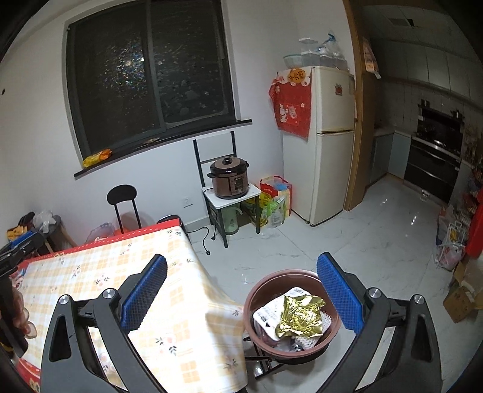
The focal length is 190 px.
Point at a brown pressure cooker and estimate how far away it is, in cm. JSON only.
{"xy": [228, 171], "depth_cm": 127.3}
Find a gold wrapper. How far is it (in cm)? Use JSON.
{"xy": [301, 315], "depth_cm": 39.1}
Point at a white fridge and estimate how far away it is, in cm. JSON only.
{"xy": [317, 163], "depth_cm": 131.9}
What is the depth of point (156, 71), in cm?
112.7
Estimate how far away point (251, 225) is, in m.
1.775
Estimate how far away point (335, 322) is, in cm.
35.0
